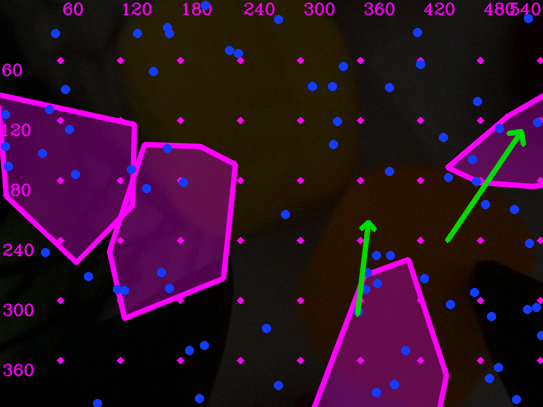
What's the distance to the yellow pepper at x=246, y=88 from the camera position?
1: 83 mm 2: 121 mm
2: 121 mm
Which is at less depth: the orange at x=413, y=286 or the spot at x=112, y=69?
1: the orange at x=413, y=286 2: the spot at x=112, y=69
1: the orange at x=413, y=286
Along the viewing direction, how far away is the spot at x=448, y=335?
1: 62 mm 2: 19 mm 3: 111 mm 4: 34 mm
3: 111 mm
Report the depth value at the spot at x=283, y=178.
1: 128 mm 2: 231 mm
1: 128 mm
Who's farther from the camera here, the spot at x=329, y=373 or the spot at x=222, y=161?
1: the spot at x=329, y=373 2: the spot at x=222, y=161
1: the spot at x=329, y=373
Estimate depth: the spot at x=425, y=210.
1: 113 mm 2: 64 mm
1: 113 mm
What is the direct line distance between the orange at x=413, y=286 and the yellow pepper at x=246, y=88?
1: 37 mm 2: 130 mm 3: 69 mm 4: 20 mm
3: 69 mm
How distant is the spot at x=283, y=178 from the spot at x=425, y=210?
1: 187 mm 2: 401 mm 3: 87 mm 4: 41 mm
4: 41 mm
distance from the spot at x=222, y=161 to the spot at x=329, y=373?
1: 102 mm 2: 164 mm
1: 102 mm
